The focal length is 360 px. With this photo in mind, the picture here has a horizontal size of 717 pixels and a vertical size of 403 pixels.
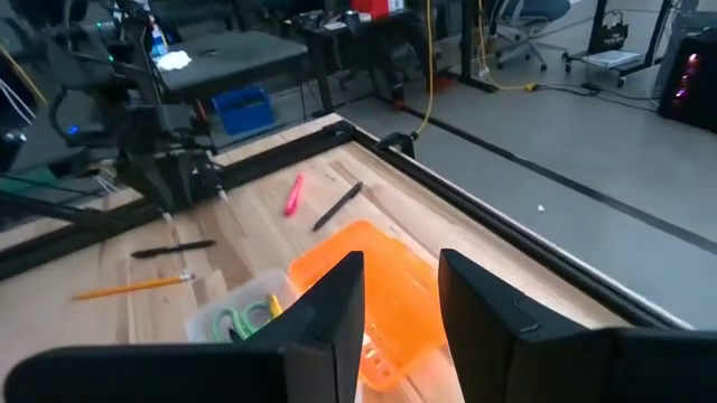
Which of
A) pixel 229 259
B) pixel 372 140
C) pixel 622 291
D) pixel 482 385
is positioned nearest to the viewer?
pixel 482 385

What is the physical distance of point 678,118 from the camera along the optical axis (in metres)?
2.33

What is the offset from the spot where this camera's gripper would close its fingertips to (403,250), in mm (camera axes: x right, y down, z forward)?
(39, 43, 355)

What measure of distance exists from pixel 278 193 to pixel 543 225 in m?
1.47

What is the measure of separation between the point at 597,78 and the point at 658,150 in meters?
1.22

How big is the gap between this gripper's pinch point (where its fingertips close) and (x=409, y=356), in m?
0.32

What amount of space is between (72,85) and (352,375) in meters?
0.49

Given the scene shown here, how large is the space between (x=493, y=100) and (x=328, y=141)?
2.60 metres

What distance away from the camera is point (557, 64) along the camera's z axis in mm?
3427

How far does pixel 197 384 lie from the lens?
35 millimetres

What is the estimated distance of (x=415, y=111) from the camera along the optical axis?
3.06 m

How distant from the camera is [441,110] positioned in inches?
118.55

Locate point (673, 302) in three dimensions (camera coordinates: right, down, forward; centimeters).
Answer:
(113.6, 37.3, 132.1)

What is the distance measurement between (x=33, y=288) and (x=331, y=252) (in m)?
0.49

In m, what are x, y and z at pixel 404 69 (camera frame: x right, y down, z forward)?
(0.384, -1.274, 3.493)

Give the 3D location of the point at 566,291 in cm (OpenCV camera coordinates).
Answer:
(24.0, 10.7, 42.9)

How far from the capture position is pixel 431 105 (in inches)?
122.08

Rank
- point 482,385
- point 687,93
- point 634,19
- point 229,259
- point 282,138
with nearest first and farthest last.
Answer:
point 482,385 < point 229,259 < point 282,138 < point 687,93 < point 634,19

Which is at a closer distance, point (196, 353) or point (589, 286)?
point (196, 353)

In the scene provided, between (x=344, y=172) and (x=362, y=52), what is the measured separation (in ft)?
10.00

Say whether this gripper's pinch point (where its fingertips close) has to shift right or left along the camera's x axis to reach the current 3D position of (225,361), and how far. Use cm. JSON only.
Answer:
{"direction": "left", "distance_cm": 2.4}

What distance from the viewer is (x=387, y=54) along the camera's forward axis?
10.669ft

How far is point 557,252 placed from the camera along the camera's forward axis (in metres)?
0.46

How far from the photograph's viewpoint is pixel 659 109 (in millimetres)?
2422

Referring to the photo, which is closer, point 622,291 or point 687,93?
point 622,291

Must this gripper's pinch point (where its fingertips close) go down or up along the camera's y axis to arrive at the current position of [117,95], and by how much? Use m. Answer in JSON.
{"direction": "up", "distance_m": 0.154}

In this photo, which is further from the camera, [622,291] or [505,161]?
[505,161]
